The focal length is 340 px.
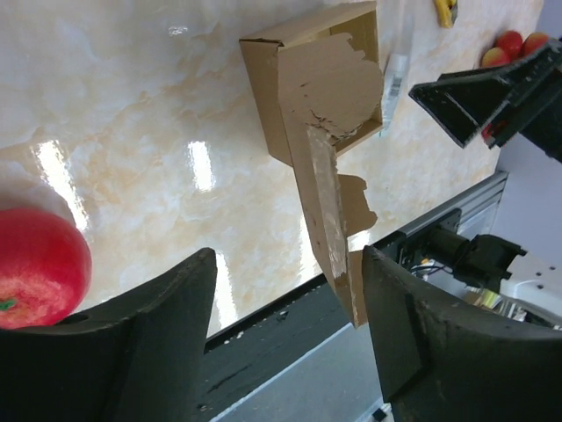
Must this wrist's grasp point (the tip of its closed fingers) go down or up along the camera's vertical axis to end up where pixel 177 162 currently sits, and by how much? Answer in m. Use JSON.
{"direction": "up", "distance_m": 0.061}

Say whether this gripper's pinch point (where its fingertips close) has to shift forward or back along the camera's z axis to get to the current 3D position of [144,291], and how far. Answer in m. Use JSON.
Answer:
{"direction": "back", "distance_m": 0.054}

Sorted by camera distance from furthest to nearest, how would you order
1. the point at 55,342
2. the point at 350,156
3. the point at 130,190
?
1. the point at 350,156
2. the point at 130,190
3. the point at 55,342

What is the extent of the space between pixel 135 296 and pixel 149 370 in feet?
0.065

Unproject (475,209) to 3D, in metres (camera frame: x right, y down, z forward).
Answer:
(0.420, -0.004, 0.753)

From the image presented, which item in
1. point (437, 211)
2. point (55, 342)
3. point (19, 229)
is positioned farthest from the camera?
point (437, 211)

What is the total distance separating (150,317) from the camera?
83 millimetres

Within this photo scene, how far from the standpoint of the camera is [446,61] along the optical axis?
18.68 inches

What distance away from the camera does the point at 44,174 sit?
0.232 meters

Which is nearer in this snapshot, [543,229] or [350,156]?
[350,156]

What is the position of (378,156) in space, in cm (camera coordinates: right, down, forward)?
(12.4, -7.4, 46.0)

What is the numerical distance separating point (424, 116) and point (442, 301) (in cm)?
46.6

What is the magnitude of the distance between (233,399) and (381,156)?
1.255ft

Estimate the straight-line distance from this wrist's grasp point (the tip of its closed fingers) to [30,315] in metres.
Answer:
0.158

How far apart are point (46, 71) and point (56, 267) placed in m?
0.122

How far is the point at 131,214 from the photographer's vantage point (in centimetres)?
28.0

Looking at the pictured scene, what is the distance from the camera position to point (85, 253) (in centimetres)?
22.6

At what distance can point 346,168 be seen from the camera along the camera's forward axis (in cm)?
42.8

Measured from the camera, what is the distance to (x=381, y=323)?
12.0cm

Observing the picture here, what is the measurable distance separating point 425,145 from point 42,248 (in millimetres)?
500

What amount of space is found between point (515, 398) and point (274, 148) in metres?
0.294

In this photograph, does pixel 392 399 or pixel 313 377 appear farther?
pixel 313 377

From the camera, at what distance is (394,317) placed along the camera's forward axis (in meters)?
0.104

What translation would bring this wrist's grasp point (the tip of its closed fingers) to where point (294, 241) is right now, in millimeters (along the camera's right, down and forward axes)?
(10, 17, 271)

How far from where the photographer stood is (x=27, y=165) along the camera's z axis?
0.735ft

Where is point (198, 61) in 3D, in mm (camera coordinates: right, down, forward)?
(-69, -117, 267)

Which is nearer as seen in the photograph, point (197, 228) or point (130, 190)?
point (130, 190)
